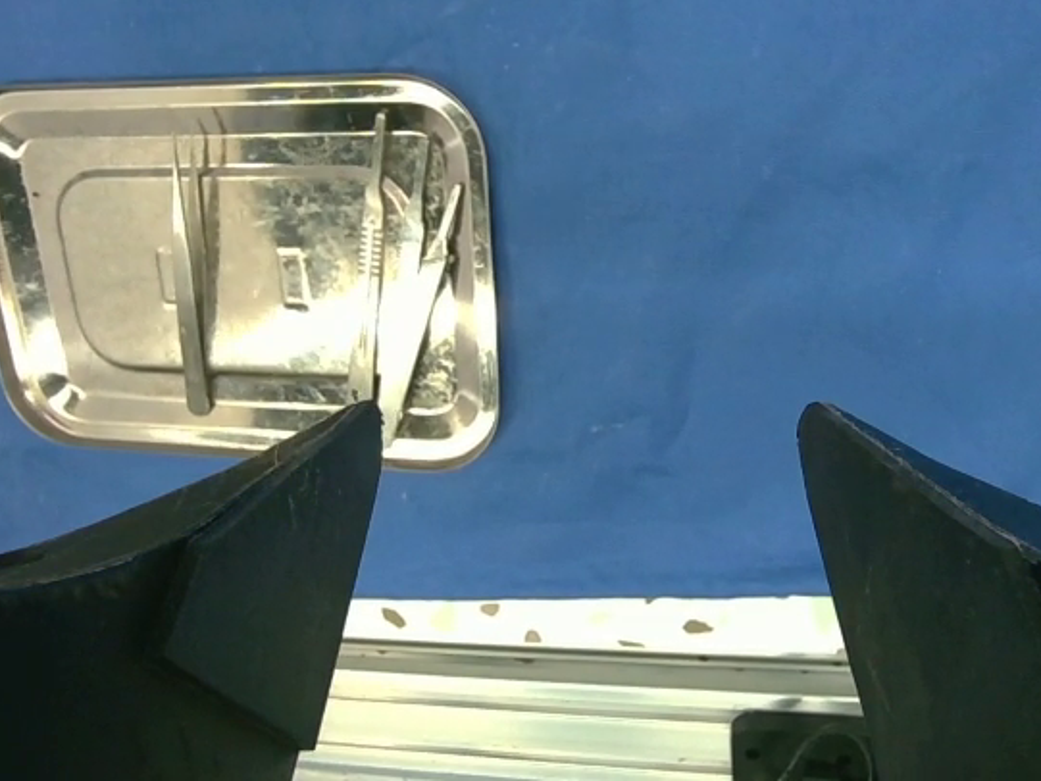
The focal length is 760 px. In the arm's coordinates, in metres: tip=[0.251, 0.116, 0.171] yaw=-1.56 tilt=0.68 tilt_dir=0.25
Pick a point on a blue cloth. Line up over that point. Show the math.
Blue cloth: at (826, 118)
Going straight down, the gripper lands at: (669, 292)
Offset right in the image: about 0.056 m
Offset up in the image: about 0.065 m
Image right, in the arm's axes = (cos(yaw), sin(yaw)) = (cos(-1.56), sin(-1.56)) = (0.011, -1.000)
Image up, in the arm's axes = (-sin(yaw), cos(yaw)) = (1.000, 0.011)
Move = offset right * image right + offset up * image up = 0.056 * (0.011, -1.000) + 0.065 * (1.000, 0.011) = (0.066, -0.055) m
Target = tip + move = (0.251, 0.116) + (0.066, -0.055) = (0.317, 0.061) m
Length of the move = sqrt(0.066^2 + (-0.055)^2) = 0.086 m
Lined up to begin with (within 0.02 m)? 0.086 >= 0.02, so no
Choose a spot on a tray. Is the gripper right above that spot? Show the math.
Tray: at (74, 204)
Going straight down, the gripper lands at: (669, 292)
Offset right in the image: about -0.267 m
Offset up in the image: about 0.032 m
Image right, in the arm's axes = (cos(yaw), sin(yaw)) = (cos(-1.56), sin(-1.56)) = (0.011, -1.000)
Image up, in the arm's axes = (-sin(yaw), cos(yaw)) = (1.000, 0.011)
Move = offset right * image right + offset up * image up = -0.267 * (0.011, -1.000) + 0.032 * (1.000, 0.011) = (0.029, 0.267) m
Target = tip + move = (0.251, 0.116) + (0.029, 0.267) = (0.280, 0.383) m
Length of the move = sqrt(0.029^2 + 0.267^2) = 0.269 m
Lined up (within 0.02 m)? 0.269 >= 0.02, so no
